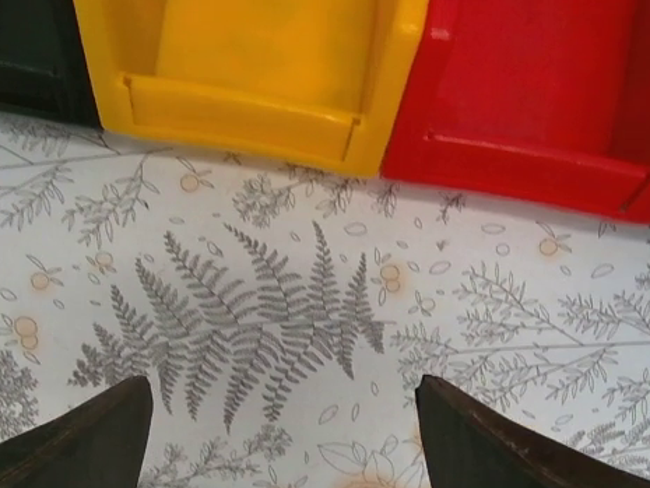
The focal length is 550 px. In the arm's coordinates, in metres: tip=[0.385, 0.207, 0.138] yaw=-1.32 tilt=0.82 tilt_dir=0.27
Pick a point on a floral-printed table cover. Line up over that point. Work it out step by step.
Floral-printed table cover: at (31, 263)
Where the gripper would land: (291, 346)
Error right in the picture ≈ -0.127 m
Error up in the picture ≈ 0.041 m
Picture right, in the arm's axes = (cos(yaw), sin(yaw)) = (cos(-1.32), sin(-1.32)) = (0.248, -0.969)
Picture up, in the arm's axes = (-sin(yaw), cos(yaw)) = (0.969, 0.248)
Move = error right × picture right + error up × picture up = -0.127 × (0.248, -0.969) + 0.041 × (0.969, 0.248) = (0.008, 0.133) m
Target = tip + move = (0.385, 0.207) + (0.008, 0.133) = (0.393, 0.340) m
Distance to move = √(0.008² + 0.133²) = 0.133 m
Lined up already (within 0.02 m)? 0.133 ≥ 0.02, so no
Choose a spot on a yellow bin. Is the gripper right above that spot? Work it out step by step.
Yellow bin: at (277, 67)
Where the gripper would land: (291, 346)
Error right in the picture ≈ -0.006 m
Error up in the picture ≈ 0.134 m
Picture right, in the arm's axes = (cos(yaw), sin(yaw)) = (cos(-1.32), sin(-1.32)) = (0.248, -0.969)
Picture up, in the arm's axes = (-sin(yaw), cos(yaw)) = (0.969, 0.248)
Move = error right × picture right + error up × picture up = -0.006 × (0.248, -0.969) + 0.134 × (0.969, 0.248) = (0.128, 0.039) m
Target = tip + move = (0.385, 0.207) + (0.128, 0.039) = (0.513, 0.246) m
Distance to move = √(0.128² + 0.039²) = 0.134 m
Lined up (within 0.02 m)? 0.134 ≥ 0.02, so no
